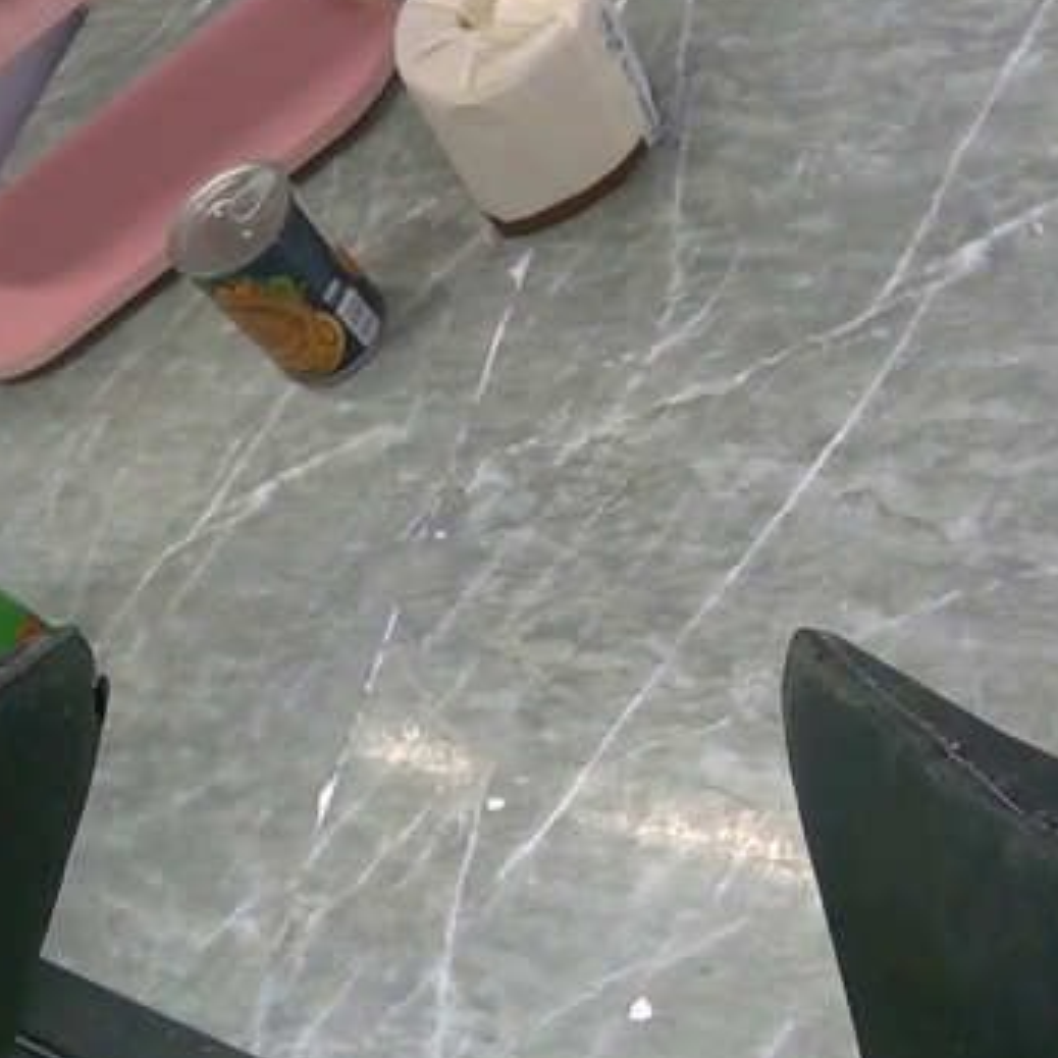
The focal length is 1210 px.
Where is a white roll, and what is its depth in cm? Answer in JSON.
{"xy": [512, 50], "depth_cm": 57.5}
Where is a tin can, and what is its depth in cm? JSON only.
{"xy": [249, 243], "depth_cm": 60.3}
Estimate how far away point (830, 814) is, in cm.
12.9
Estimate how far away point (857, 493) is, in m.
0.524
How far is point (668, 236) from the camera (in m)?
0.633
